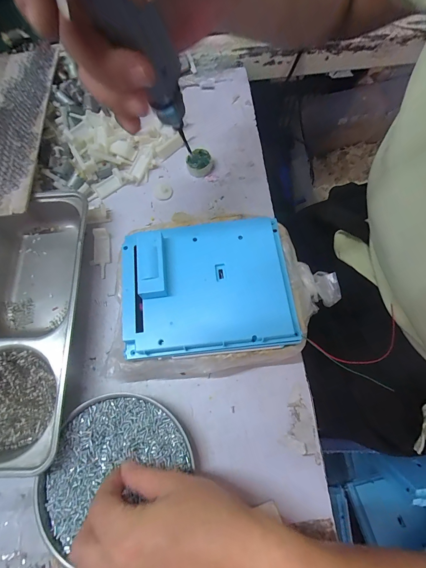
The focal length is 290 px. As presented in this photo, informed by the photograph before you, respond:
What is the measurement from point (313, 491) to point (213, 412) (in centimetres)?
11.1

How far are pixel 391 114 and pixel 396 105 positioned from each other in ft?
0.072

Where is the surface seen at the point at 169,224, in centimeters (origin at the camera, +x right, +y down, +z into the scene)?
(-4.8, -6.4, 31.2)

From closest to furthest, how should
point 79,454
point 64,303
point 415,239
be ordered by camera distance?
point 415,239, point 79,454, point 64,303

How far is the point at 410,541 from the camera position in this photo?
0.499m

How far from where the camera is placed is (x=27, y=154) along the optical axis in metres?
0.338

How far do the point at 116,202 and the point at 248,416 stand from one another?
297 mm

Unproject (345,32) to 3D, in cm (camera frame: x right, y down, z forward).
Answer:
(13.7, -26.1, 30.8)

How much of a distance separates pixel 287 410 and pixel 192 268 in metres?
0.168

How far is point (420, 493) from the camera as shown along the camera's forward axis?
479 mm

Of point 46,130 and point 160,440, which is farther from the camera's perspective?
point 46,130

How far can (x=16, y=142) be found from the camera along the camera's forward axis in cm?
34.5

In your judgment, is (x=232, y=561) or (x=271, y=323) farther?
(x=271, y=323)

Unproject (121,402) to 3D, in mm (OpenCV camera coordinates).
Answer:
(-88, 114, 273)

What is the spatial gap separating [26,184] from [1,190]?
27mm

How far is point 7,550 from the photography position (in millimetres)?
245

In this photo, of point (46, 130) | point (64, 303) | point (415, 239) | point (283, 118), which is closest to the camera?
point (415, 239)

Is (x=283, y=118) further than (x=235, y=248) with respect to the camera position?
Yes

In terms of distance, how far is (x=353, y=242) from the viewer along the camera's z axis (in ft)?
1.187

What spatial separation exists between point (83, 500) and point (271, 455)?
6.78 inches

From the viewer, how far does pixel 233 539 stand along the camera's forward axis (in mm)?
175

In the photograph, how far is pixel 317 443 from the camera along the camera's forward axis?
27.5 cm

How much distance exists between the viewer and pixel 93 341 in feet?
1.020
